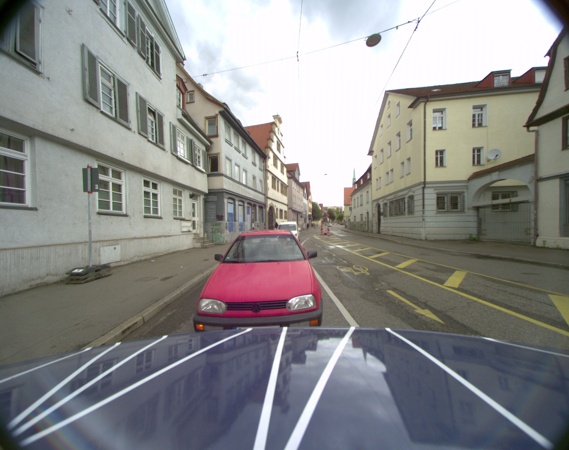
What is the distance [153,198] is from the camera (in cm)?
906

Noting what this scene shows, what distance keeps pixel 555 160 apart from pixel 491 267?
775 centimetres

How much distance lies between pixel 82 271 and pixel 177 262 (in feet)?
10.1

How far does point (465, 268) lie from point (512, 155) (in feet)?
46.3

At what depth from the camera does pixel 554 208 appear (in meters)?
9.83

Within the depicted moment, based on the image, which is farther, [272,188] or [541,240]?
[272,188]

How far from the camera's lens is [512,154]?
14.5 m

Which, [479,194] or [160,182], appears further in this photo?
[479,194]

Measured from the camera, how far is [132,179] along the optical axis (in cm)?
757

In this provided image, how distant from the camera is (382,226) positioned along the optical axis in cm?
2421

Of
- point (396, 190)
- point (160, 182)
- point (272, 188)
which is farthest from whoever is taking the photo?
point (272, 188)

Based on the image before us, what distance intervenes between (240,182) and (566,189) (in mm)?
19025

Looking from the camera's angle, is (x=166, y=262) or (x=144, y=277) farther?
(x=166, y=262)

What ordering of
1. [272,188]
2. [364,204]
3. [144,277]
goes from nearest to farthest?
[144,277] < [272,188] < [364,204]

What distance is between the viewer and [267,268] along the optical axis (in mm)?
3343

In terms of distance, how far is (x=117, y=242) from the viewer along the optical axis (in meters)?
6.84

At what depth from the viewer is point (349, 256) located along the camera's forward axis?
31.9 ft

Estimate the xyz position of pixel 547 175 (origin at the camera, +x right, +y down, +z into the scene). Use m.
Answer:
(13.27, -2.59, 10.13)

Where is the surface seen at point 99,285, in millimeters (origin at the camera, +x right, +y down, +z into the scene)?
(-4938, 1533, 5299)

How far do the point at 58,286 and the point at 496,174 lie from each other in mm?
21258

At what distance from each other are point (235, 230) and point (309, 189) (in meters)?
47.5

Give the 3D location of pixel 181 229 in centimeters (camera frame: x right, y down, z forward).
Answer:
(-563, 11, 1077)

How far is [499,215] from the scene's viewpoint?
14896 millimetres
